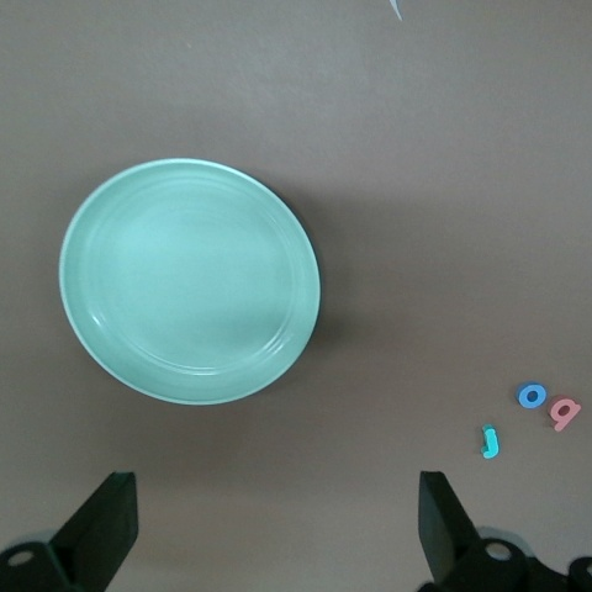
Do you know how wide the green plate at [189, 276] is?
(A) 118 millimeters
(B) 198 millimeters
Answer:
B
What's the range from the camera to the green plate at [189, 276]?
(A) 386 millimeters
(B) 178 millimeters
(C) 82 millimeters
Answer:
A
